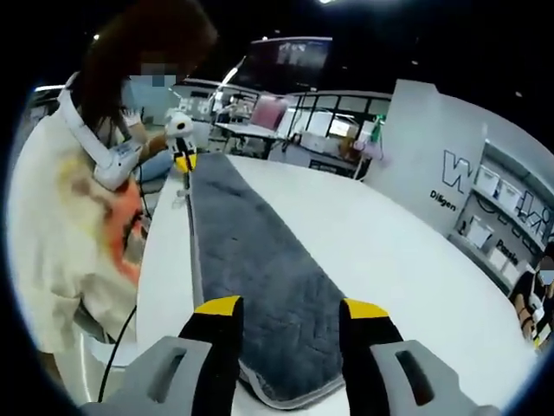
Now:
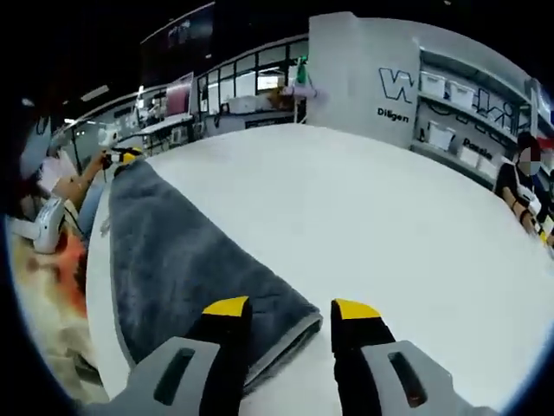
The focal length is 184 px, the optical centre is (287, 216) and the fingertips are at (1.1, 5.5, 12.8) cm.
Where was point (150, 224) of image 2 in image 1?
[243, 226]
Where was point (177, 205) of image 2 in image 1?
[272, 222]
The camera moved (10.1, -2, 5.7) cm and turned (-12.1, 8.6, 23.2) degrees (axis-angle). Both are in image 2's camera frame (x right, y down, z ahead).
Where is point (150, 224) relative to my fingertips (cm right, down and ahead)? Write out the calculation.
Same point in image 1: (243, 226)
Lens distortion: too large to triangulate
Depth ≈ 23.4 cm
Right of the camera ≈ -22.0 cm
Down from the camera ≈ 1.2 cm
Offset = (right, down, depth) − fingertips = (-22.0, 1.2, 23.4) − (1.1, 5.5, 12.8) = (-23.1, -4.3, 10.6) cm
Between the fingers? no
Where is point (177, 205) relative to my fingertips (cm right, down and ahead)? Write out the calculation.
Same point in image 1: (272, 222)
Lens distortion: too large to triangulate
Depth ≈ 27.4 cm
Right of the camera ≈ -18.7 cm
Down from the camera ≈ -1.9 cm
Offset = (right, down, depth) − fingertips = (-18.7, -1.9, 27.4) − (1.1, 5.5, 12.8) = (-19.8, -7.4, 14.6) cm
Between the fingers? no
